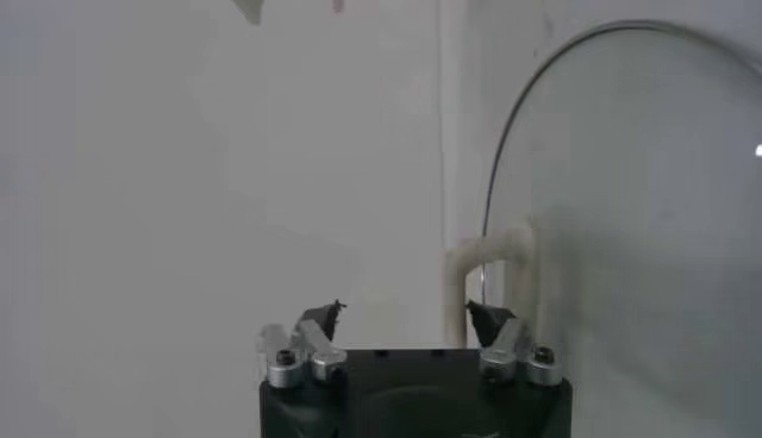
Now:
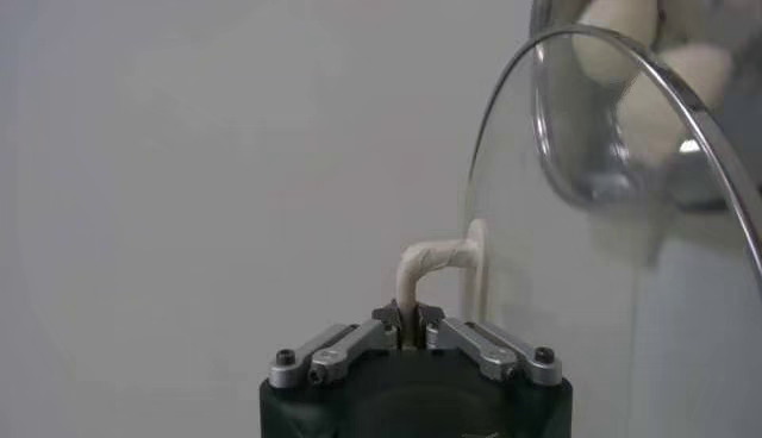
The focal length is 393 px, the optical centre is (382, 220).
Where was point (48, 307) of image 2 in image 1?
out of view
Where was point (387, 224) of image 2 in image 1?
[157, 110]
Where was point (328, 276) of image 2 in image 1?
[94, 174]
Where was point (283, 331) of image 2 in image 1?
[47, 242]
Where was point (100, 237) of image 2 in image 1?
out of view
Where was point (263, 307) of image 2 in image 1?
[18, 215]
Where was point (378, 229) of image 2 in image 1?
[147, 116]
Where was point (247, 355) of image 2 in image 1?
[2, 274]
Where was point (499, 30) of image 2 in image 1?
out of view
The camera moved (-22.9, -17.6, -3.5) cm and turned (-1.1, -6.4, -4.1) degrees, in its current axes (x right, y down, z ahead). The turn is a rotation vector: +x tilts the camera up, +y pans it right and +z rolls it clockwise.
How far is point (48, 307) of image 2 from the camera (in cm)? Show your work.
In image 1: out of view, so can't triangulate
Depth: about 57.9 cm
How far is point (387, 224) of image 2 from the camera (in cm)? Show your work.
In image 1: (157, 110)
Lens distortion: small
Without the rotation = (157, 110) rotated by (1.1, 6.4, 4.1) degrees = (219, 94)
Disparity in x = 219 - 387 = -168 px
Pixels from centre = 219 - 382 = -163 px
Depth = (focal length * move right - pixels from centre * move ahead) / disparity = (393 * (-22.9) - (-163) * (-3.5)) / (-168) = (-8999.7 - 570.5) / (-168) = -9570.2 / (-168) = 57.0 cm
